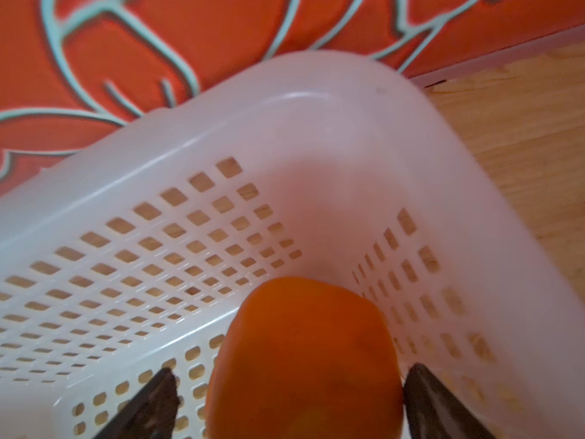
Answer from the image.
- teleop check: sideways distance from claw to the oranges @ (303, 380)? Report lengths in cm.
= 0.2 to the right
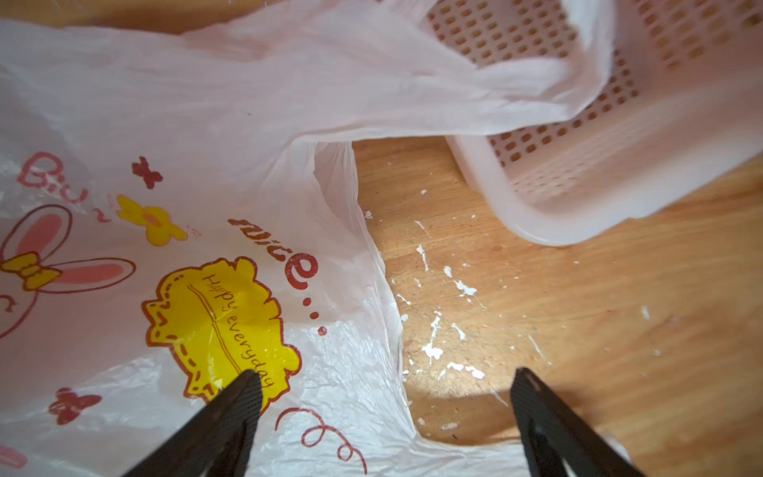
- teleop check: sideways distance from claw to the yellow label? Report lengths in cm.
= 10.8 to the left
